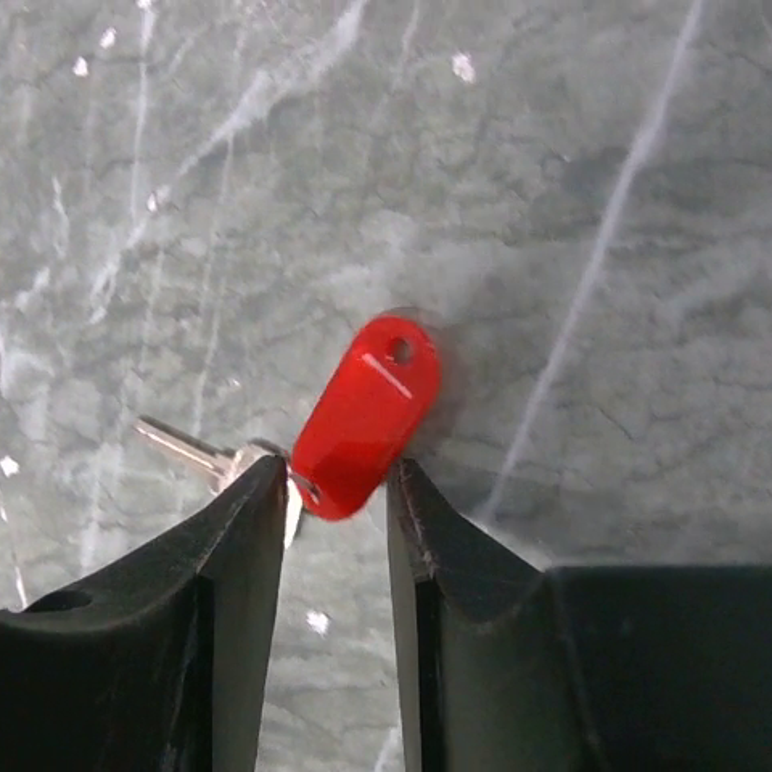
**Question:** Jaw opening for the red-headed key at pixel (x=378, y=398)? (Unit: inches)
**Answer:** Approximately 0.8 inches.

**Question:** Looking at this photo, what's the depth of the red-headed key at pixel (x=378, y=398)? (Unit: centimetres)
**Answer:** Estimated at 14.0 centimetres.

